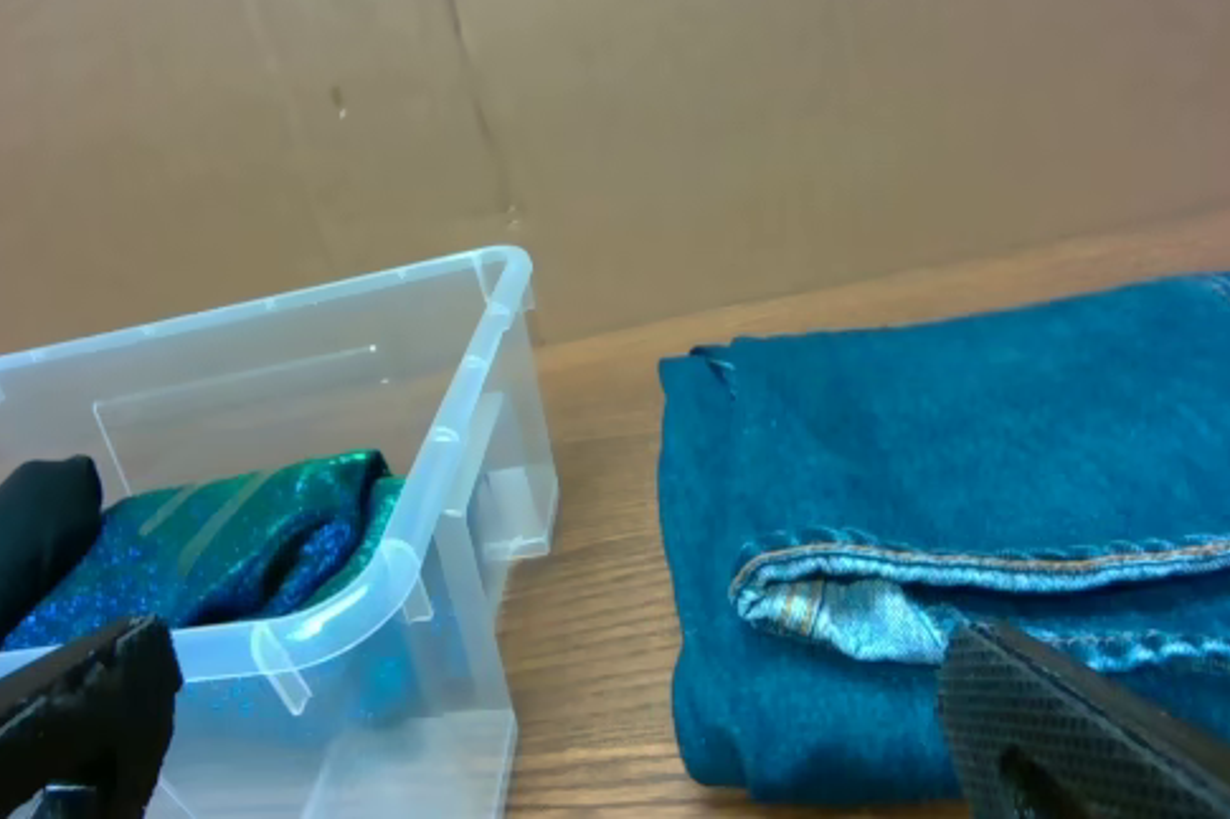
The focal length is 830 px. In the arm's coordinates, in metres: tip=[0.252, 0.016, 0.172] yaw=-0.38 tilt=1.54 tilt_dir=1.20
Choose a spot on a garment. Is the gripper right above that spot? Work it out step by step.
Garment: pixel (19, 541)
Where the gripper would land: below the image
Gap right in the image ≈ -0.292 m
Gap up in the image ≈ 0.235 m
Image right, in the arm's axes = (cos(yaw), sin(yaw)) = (cos(-0.38), sin(-0.38)) = (0.929, -0.371)
Image up, in the arm's axes = (-sin(yaw), cos(yaw)) = (0.371, 0.929)
Move = gap right × image right + gap up × image up = -0.292 × (0.929, -0.371) + 0.235 × (0.371, 0.929) = (-0.184, 0.327) m
New position = tip + move = (0.252, 0.016) + (-0.184, 0.327) = (0.068, 0.343) m
Length of the move = √((-0.184)² + 0.327²) = 0.375 m
Lined up (within 0.02 m)? 0.375 ≥ 0.02, so no
